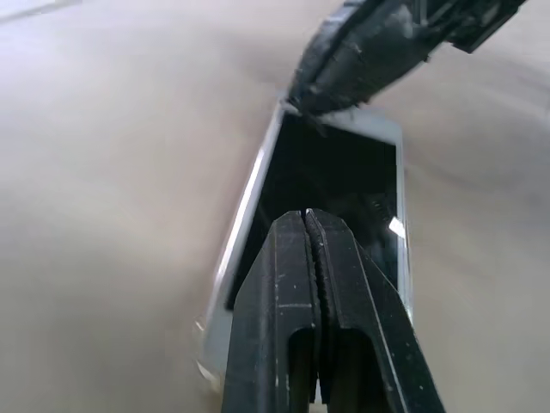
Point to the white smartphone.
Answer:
(345, 185)

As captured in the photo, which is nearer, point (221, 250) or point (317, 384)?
point (317, 384)

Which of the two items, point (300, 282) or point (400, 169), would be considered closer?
point (300, 282)

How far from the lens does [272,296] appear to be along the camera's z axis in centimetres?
6.2

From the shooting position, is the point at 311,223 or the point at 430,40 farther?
the point at 430,40

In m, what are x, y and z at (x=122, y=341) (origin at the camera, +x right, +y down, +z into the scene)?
(-0.040, 0.035, 0.089)

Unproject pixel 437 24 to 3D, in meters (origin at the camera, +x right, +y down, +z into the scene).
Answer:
(0.056, -0.063, 0.114)

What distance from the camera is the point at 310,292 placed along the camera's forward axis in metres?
0.063

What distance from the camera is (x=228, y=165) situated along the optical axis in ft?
0.452

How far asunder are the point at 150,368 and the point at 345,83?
10.8cm

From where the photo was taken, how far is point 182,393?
3.28 inches

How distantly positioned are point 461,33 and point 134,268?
14.0 centimetres

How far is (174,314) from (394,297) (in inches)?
2.45

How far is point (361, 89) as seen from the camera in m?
0.123

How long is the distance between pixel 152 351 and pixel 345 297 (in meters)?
0.057

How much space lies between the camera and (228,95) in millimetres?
166

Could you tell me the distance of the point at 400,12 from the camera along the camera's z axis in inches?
4.40

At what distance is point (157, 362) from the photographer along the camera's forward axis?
3.43 inches
